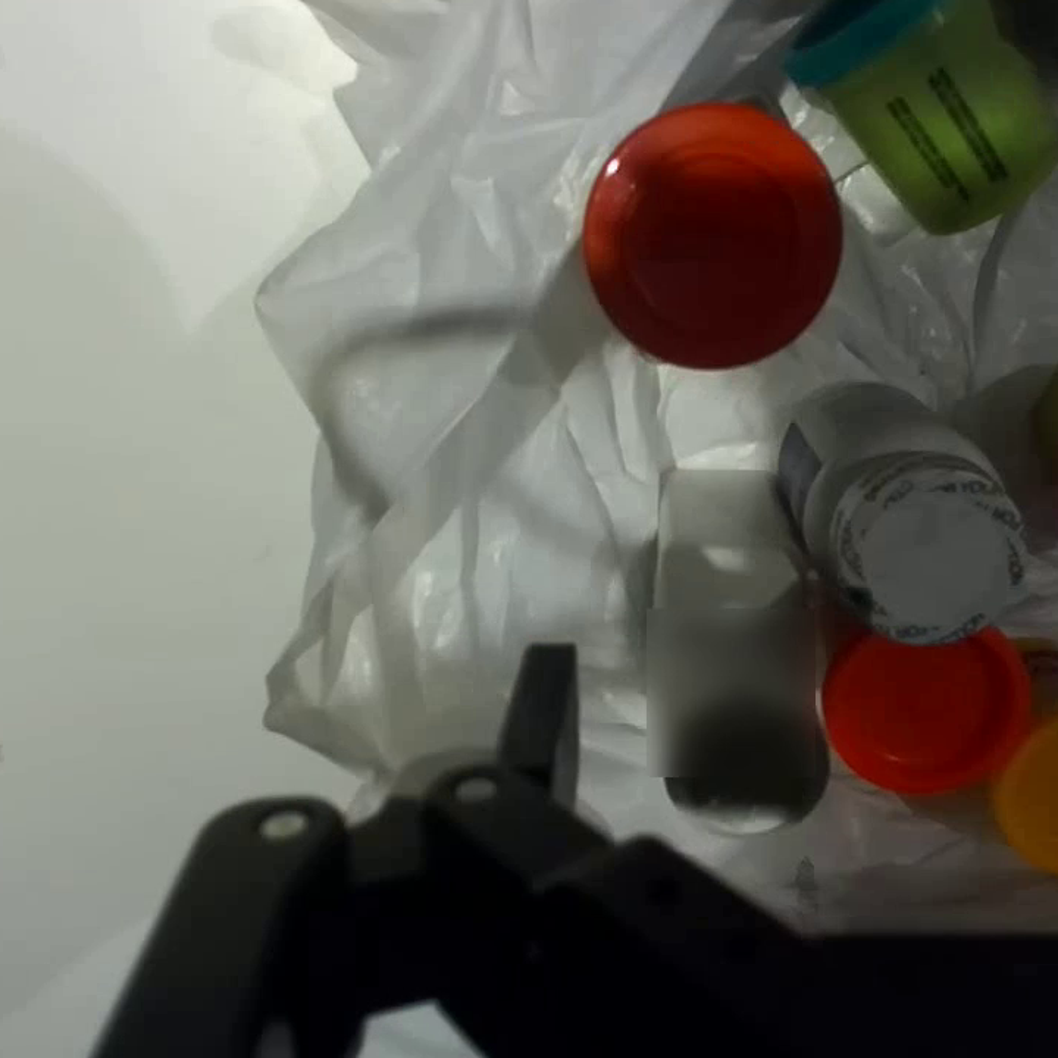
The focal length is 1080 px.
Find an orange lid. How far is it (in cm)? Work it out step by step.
Location: (710, 215)
Endpoints: (619, 329), (804, 144)
Size in the image = √((804 − 619)² + (329 − 144)²) = 262 px
Actual size ≈ 4.2 cm
Distance from the camera = focal length × actual size / size in the image = 1080 × 4.2 / 262 = 17.3 cm
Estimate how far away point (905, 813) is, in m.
0.323
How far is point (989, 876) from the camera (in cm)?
30.1
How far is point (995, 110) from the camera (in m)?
0.237
